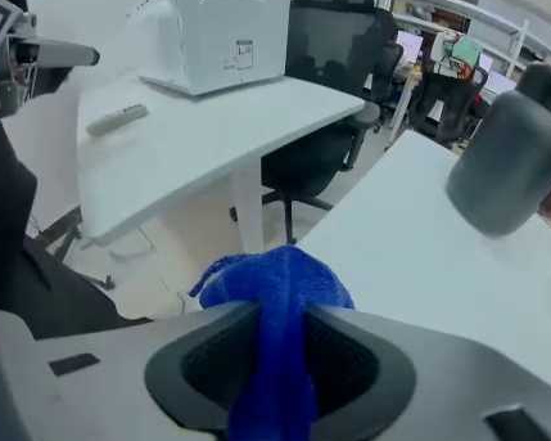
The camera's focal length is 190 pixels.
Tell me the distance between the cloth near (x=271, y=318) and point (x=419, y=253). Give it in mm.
About 164 mm
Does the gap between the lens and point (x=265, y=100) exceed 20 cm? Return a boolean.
True
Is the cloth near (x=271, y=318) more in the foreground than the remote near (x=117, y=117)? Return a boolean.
True
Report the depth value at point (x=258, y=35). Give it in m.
About 0.336 m
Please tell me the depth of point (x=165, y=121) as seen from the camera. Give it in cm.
About 30.7 cm
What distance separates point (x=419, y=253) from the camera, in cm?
About 16.8 cm
